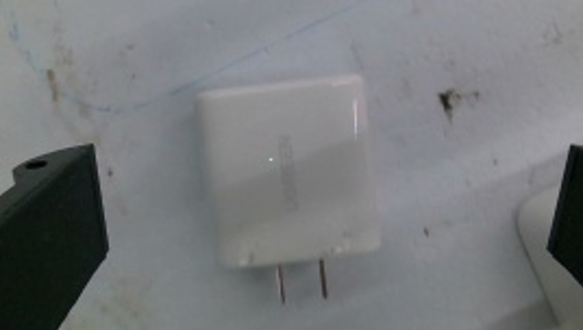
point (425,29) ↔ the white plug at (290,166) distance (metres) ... 0.07
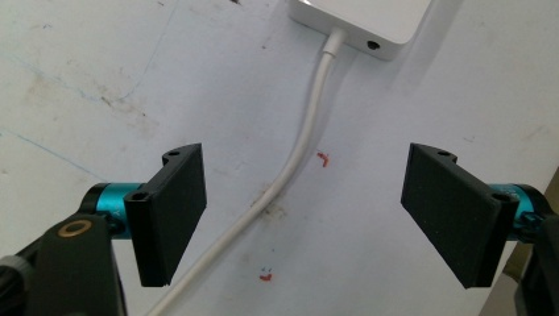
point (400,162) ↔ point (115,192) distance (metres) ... 0.18
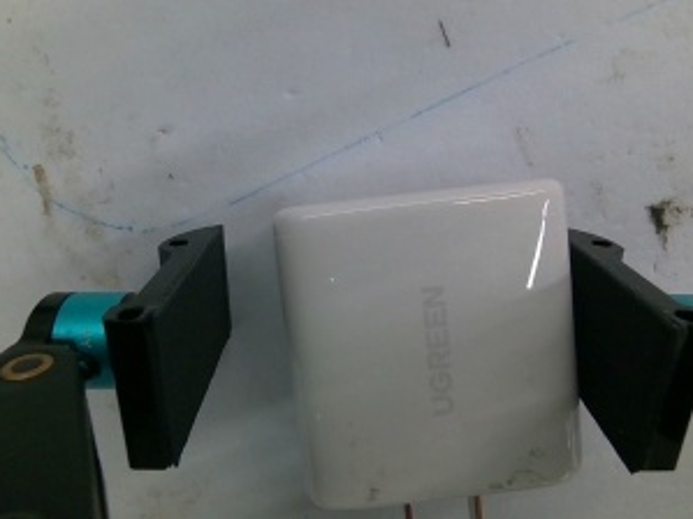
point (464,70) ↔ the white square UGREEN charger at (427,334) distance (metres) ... 0.06
